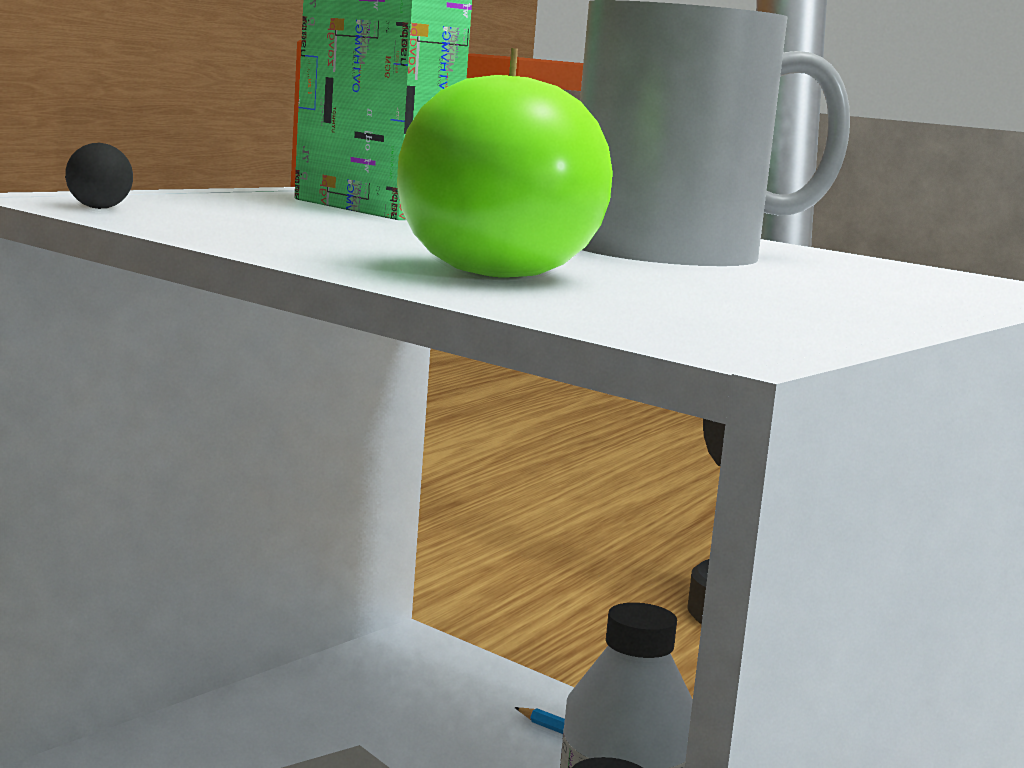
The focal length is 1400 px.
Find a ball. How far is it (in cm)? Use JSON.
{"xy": [99, 175], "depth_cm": 62.4}
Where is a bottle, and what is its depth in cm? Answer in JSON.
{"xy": [631, 695], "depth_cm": 59.3}
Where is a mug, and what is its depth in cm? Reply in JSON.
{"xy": [696, 128], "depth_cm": 60.1}
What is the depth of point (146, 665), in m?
0.776
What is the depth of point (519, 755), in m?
0.772
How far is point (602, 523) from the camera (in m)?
1.224
